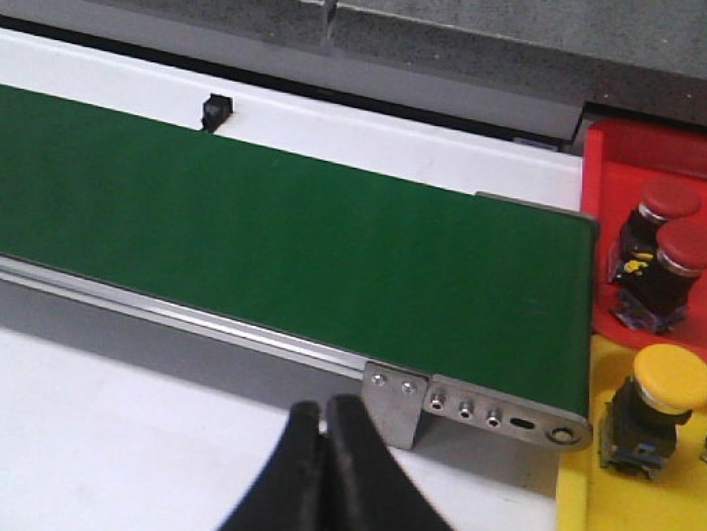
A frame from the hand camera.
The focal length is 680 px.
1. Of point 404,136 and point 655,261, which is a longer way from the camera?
point 404,136
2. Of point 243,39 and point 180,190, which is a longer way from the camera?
point 243,39
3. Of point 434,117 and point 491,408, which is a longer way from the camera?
point 434,117
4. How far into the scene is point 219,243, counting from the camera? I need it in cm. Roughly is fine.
40 cm
